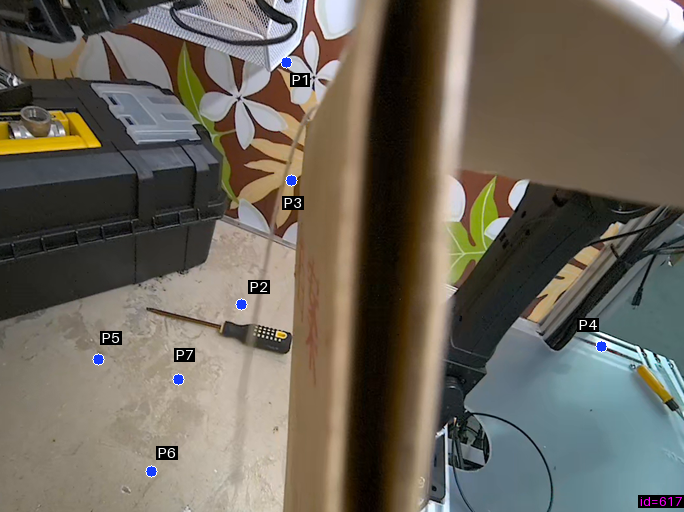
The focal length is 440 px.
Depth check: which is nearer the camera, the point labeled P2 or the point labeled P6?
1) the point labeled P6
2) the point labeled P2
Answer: 1
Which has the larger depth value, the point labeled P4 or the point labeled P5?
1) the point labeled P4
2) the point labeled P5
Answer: 1
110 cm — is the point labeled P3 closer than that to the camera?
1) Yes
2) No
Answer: 1
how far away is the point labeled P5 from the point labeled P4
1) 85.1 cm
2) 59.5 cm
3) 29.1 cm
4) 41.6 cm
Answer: 1
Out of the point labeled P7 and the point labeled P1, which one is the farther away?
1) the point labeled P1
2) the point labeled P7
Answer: 1
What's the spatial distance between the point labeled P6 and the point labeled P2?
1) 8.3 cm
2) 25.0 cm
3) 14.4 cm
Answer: 2
